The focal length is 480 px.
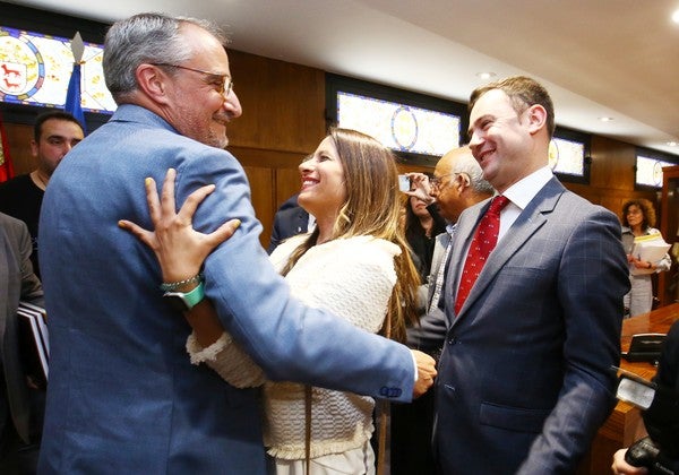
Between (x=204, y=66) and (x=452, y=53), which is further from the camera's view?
(x=452, y=53)

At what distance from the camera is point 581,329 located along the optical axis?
1036 mm

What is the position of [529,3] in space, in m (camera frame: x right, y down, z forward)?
(1.30, -1.60, 3.25)

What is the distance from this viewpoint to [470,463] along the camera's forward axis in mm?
1173

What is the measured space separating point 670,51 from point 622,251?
4.10m

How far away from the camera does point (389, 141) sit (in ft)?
18.2

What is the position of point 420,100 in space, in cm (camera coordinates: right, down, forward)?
(99, -168, 580)

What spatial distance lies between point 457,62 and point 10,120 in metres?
3.84

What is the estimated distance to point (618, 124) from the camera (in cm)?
750

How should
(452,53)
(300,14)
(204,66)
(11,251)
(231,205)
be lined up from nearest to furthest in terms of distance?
(231,205)
(204,66)
(11,251)
(300,14)
(452,53)

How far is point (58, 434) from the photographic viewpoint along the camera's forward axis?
0.86 meters

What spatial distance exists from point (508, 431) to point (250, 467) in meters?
0.60

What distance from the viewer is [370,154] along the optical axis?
4.78 ft

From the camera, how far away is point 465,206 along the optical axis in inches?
90.7

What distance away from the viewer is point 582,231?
1.08 m

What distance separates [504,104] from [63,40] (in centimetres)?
350

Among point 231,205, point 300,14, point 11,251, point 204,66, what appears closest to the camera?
point 231,205

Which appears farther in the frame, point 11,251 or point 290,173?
point 290,173

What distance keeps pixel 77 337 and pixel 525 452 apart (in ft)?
3.23

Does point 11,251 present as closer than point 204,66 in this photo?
No

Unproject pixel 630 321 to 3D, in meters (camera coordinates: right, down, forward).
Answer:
(1.98, 0.57, 3.23)

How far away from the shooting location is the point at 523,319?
3.67 feet

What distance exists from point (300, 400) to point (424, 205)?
212cm
